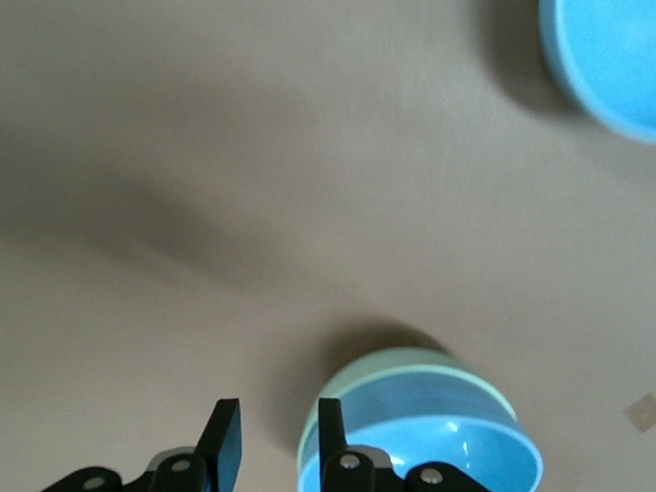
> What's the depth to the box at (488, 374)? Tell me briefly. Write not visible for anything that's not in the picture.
not visible
> Can you see the small pale mint-green bowl? (Y/N)
Y.
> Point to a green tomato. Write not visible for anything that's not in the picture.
not visible
> Is the camera more than 20 cm away from the small round medium-blue bowl at (440, 443)? (Y/N)
Write not visible for anything that's not in the picture.
Y.
